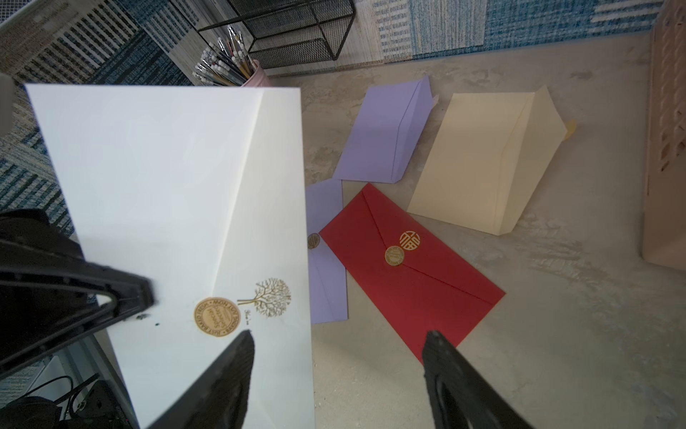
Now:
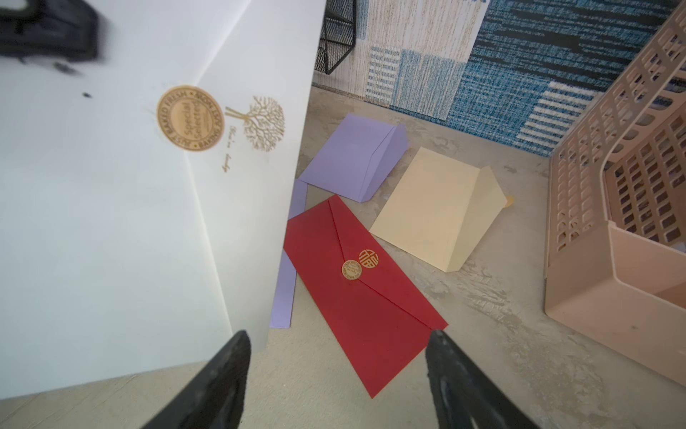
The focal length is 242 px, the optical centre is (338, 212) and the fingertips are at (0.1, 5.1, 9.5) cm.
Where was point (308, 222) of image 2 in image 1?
[348, 218]
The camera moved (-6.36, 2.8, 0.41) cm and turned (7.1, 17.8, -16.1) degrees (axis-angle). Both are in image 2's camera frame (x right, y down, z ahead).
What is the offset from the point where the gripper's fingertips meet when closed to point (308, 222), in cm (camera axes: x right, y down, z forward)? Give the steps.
Same point in image 1: (348, 218)
Lens distortion: small
With the camera's turn undone = (348, 218) rotated by (-7.1, -17.8, 16.1) degrees = (265, 241)
Shift in x = 265 - 308 = -43 px
Pixels from centre = 265 - 338 = -73 px
Depth = (focal length * move right - pixels from centre * move ahead) / shift = (242 * (-6.36) - (-73) * 0.41) / (-43) = (-1539.12 - (-29.93)) / (-43) = -1509.19 / (-43) = 35.1 cm
Right of the camera = (x - centre x) * depth / focal length = (308 - 338) * 35.1 / 242 = -4.4 cm
Down from the camera = (y - centre y) * depth / focal length = (222 - 212) * 35.1 / 242 = 1.5 cm
From the fingertips = (right, down, depth) - fingertips = (-4.4, 1.5, 35.1) - (0.1, 5.1, 9.5) = (-4.5, -3.6, 25.6) cm
Between the fingers? no
